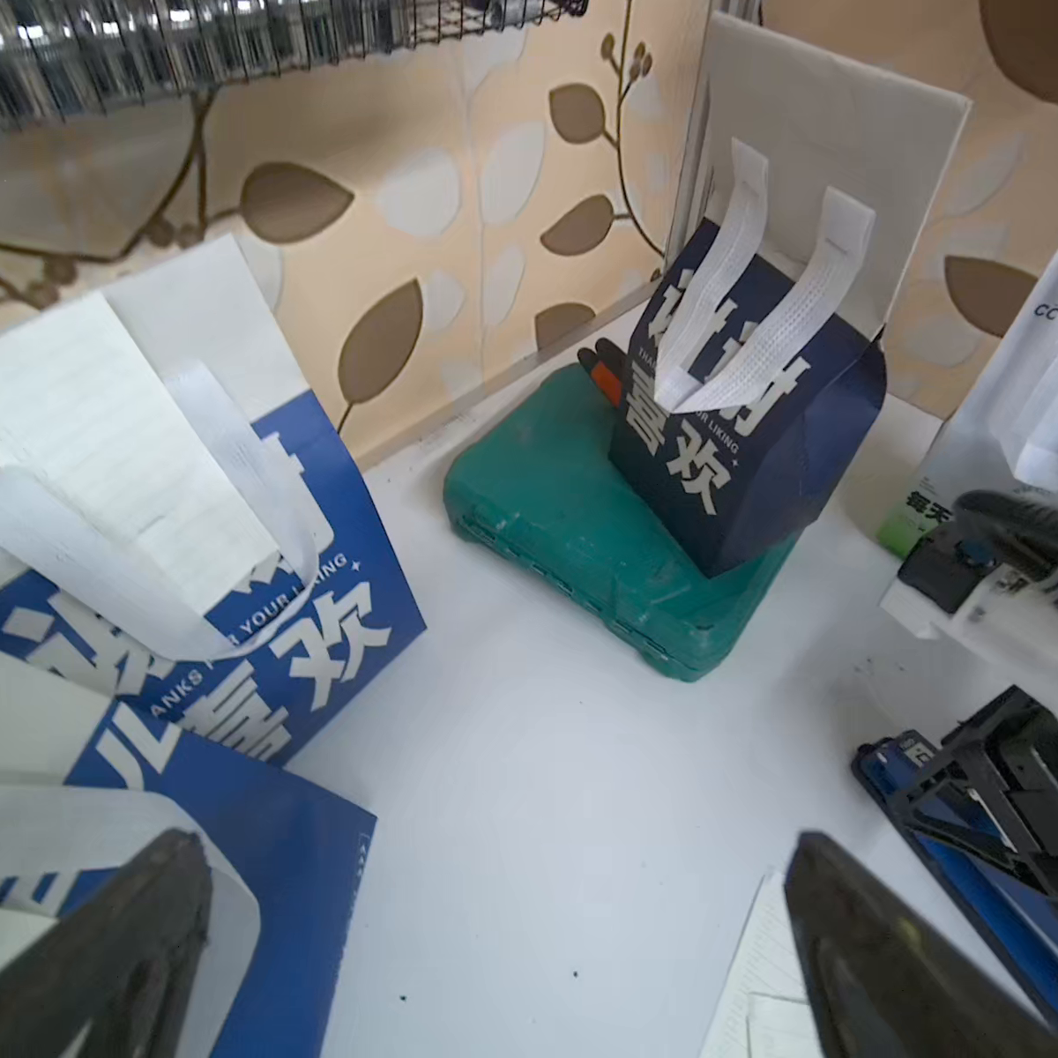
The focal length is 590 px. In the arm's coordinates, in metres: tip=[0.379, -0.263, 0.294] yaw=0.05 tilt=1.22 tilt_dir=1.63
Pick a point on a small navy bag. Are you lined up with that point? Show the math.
Small navy bag: at (751, 458)
Where the gripper would land if lowered straight down: (515, 1034)
Offset right in the image ≈ 0.135 m
Offset up in the image ≈ 0.215 m
Image right, in the arm's axes = (cos(yaw), sin(yaw)) = (cos(0.05), sin(0.05)) = (0.999, 0.050)
Image up, in the arm's axes = (-sin(yaw), cos(yaw)) = (-0.050, 0.999)
Move = offset right · image right + offset up · image up = 0.135 · (0.999, 0.050) + 0.215 · (-0.050, 0.999) = (0.124, 0.222) m
Goal = tip + move = (0.379, -0.263) + (0.124, 0.222) = (0.503, -0.041) m
Length of the move = √(0.124² + 0.222²) = 0.254 m
Lined up (within 0.02 m)? 0.254 ≥ 0.02, so no
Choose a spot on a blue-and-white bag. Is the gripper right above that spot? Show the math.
Blue-and-white bag: at (349, 587)
Where the gripper would land if lowered straight down: (515, 1034)
Offset right in the image ≈ -0.094 m
Offset up in the image ≈ 0.191 m
Image right, in the arm's axes = (cos(yaw), sin(yaw)) = (cos(0.05), sin(0.05)) = (0.999, 0.050)
Image up, in the arm's axes = (-sin(yaw), cos(yaw)) = (-0.050, 0.999)
Move = offset right · image right + offset up · image up = -0.094 · (0.999, 0.050) + 0.191 · (-0.050, 0.999) = (-0.103, 0.186) m
Goal = tip + move = (0.379, -0.263) + (-0.103, 0.186) = (0.276, -0.077) m
Length of the move = √((-0.103)² + 0.186²) = 0.213 m
Lined up (within 0.02 m)? 0.213 ≥ 0.02, so no
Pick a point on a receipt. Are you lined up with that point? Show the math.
Receipt: at (92, 439)
Where the gripper would land if lowered straight down: (515, 1034)
Offset right in the image ≈ -0.175 m
Offset up in the image ≈ 0.172 m
Image right, in the arm's axes = (cos(yaw), sin(yaw)) = (cos(0.05), sin(0.05)) = (0.999, 0.050)
Image up, in the arm's axes = (-sin(yaw), cos(yaw)) = (-0.050, 0.999)
Move = offset right · image right + offset up · image up = -0.175 · (0.999, 0.050) + 0.172 · (-0.050, 0.999) = (-0.183, 0.163) m
Goal = tip + move = (0.379, -0.263) + (-0.183, 0.163) = (0.196, -0.100) m
Length of the move = √((-0.183)² + 0.163²) = 0.245 m
Lined up (within 0.02 m)? 0.245 ≥ 0.02, so no
